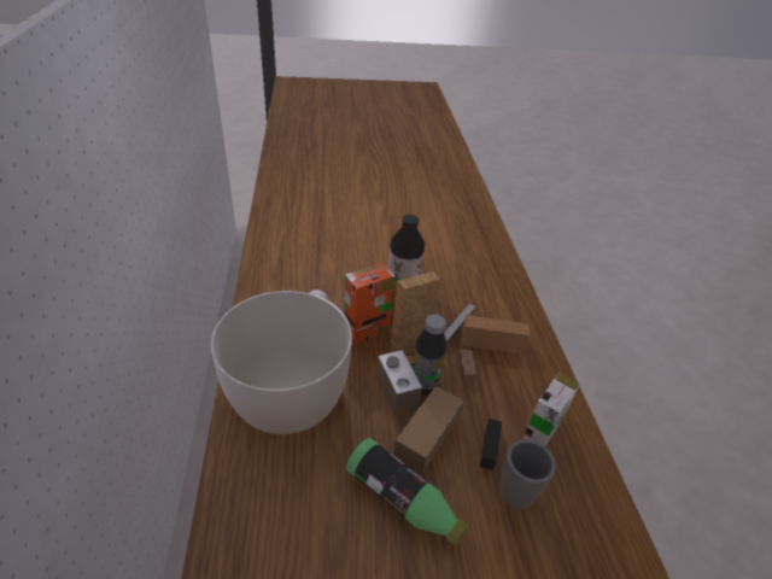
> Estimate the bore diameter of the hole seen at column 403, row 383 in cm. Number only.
2
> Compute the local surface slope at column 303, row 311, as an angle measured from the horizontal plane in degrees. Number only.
87
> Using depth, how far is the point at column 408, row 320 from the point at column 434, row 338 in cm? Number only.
9
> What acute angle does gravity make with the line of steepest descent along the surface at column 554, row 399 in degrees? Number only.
90
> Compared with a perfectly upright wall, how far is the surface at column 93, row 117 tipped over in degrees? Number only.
0
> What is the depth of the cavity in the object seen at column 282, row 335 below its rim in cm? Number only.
12
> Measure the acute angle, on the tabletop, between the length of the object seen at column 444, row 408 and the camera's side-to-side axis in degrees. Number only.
57
